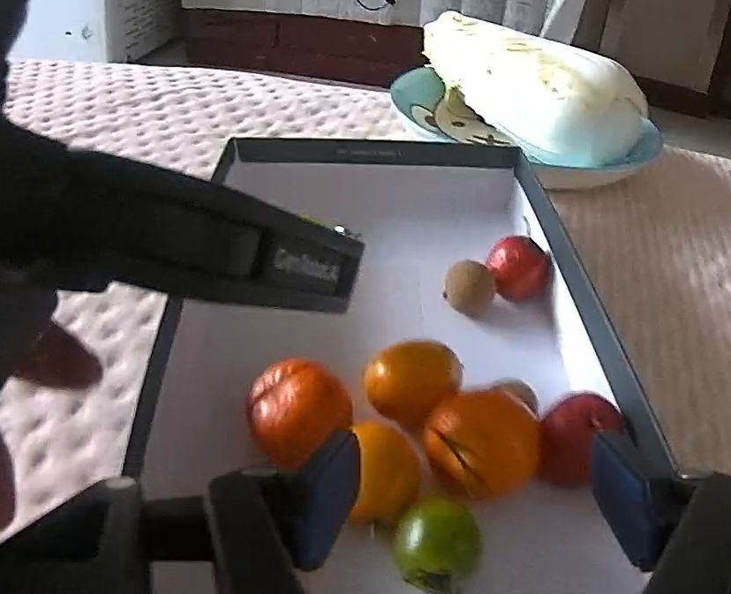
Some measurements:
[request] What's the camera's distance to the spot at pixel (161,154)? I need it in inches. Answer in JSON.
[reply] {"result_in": 17.5}
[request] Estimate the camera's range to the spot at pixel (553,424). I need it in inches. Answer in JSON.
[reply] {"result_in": 8.8}
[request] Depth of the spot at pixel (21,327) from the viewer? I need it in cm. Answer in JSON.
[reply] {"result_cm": 11.7}
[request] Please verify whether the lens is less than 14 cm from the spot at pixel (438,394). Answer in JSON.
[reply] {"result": false}
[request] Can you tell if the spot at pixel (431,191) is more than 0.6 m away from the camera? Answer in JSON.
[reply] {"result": false}
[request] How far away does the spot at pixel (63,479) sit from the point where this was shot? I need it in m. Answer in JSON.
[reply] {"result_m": 0.230}
